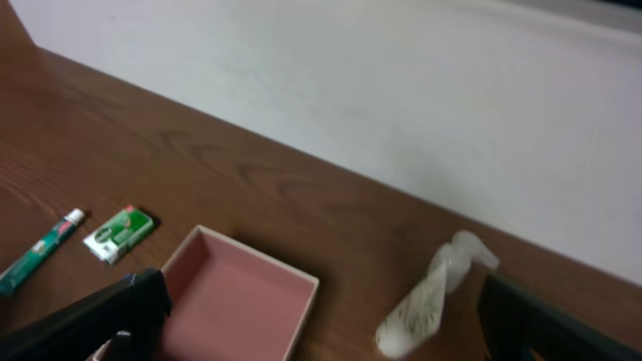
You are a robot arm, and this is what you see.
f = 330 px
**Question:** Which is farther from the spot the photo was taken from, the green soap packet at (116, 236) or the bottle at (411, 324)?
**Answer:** green soap packet

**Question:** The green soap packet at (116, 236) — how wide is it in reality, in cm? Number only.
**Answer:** 5.8

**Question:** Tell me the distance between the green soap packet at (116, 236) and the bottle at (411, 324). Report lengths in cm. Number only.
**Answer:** 45.3

